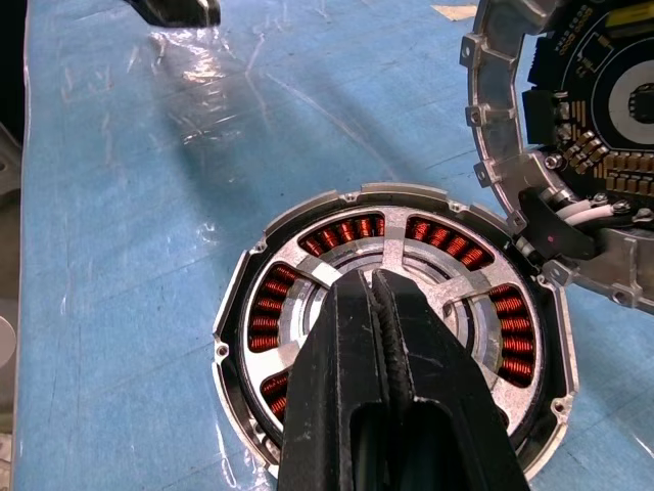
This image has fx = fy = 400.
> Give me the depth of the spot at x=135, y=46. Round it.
approximately 0.28 metres
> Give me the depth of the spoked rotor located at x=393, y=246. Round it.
approximately 0.12 metres
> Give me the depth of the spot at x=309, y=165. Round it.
approximately 0.18 metres
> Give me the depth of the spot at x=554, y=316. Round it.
approximately 0.11 metres
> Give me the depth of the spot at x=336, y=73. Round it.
approximately 0.23 metres
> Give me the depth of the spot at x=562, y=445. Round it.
approximately 0.11 metres
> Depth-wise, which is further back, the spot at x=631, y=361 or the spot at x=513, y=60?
the spot at x=631, y=361
